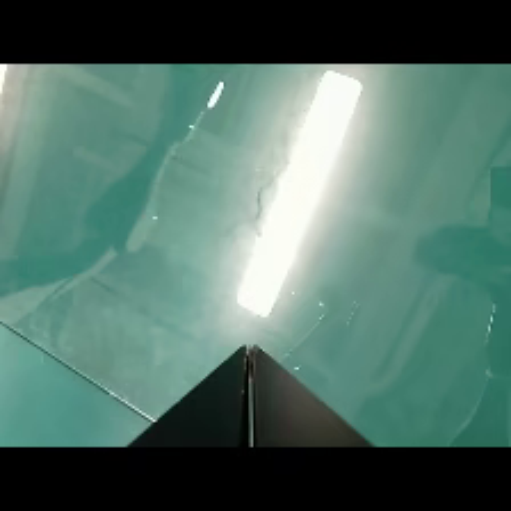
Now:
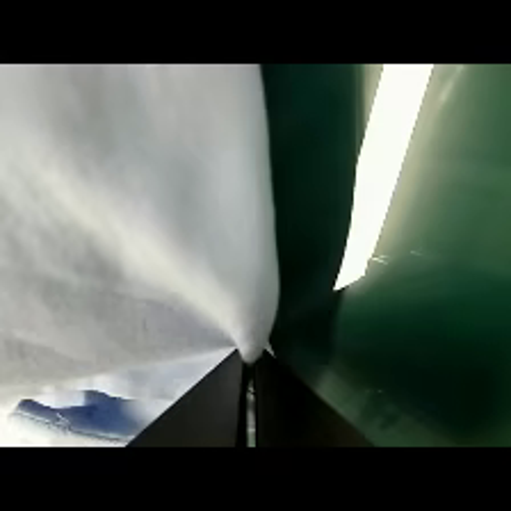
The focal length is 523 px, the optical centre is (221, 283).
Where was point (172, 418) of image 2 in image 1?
on the gripper
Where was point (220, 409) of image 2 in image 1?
on the gripper
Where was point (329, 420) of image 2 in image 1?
on the gripper
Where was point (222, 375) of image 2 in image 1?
on the gripper
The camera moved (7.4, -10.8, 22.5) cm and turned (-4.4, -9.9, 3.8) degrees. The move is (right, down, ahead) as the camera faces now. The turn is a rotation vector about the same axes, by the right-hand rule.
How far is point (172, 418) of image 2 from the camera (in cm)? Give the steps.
Match in image 1: it moves with the camera, so can't triangulate
Depth by eye ≈ 11.5 cm
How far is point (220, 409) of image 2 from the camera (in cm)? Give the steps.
Match in image 1: it moves with the camera, so can't triangulate
Depth by eye ≈ 12.0 cm
